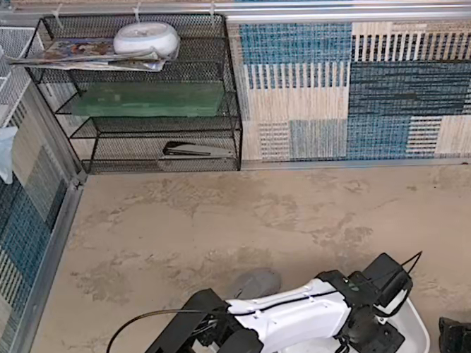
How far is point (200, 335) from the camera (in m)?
0.565
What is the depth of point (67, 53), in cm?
92.8
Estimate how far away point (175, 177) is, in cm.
121.0
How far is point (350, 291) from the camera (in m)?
0.701
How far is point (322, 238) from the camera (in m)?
1.100
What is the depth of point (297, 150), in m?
1.241
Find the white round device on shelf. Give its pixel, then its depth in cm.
(138, 39), 90.3 cm
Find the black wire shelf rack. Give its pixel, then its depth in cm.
(143, 87), 109.3 cm
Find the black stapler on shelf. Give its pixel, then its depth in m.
(171, 146), 1.125 m
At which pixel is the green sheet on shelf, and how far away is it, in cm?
(92, 99), 101.3 cm
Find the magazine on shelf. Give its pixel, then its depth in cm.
(89, 51), 93.6 cm
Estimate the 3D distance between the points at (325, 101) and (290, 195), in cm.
21.5
